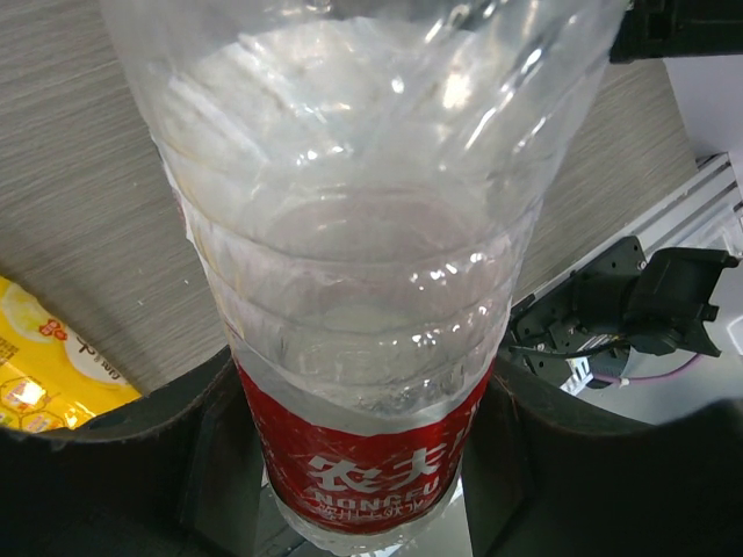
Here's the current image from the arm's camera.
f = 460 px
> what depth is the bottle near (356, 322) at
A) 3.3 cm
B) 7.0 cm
B
